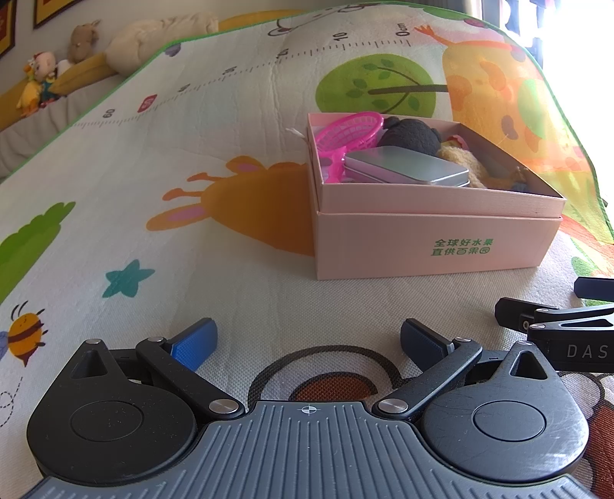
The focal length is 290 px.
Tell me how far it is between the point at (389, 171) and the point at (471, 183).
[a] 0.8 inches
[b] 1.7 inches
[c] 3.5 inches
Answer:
c
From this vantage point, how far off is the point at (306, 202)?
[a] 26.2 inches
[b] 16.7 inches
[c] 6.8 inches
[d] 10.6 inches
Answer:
d
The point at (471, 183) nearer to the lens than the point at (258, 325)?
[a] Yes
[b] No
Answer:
b
